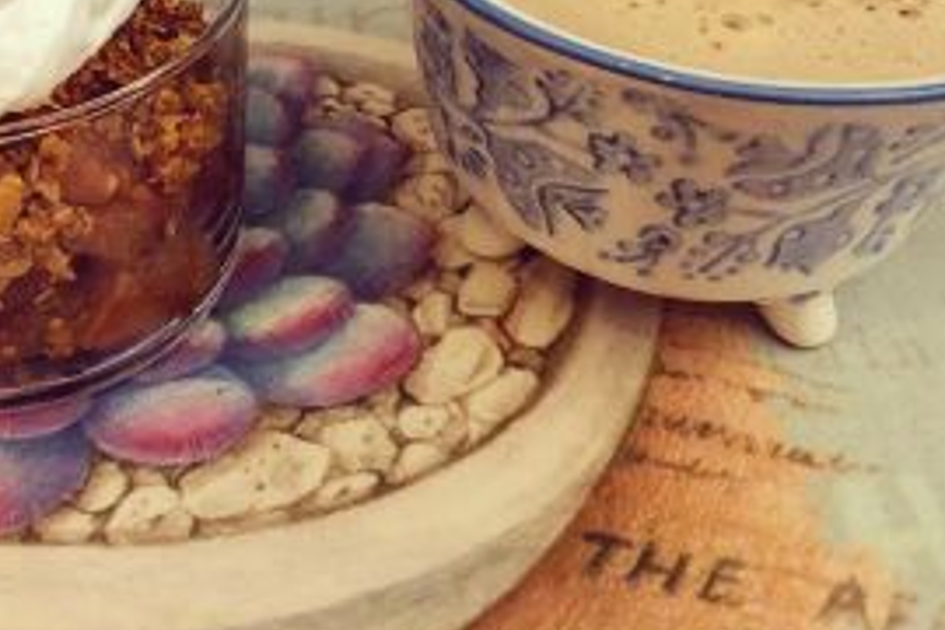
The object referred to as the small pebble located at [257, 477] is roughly 2 cm long.
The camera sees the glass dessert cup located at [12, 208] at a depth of 34 cm.
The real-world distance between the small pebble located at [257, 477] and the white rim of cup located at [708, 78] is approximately 9 cm.
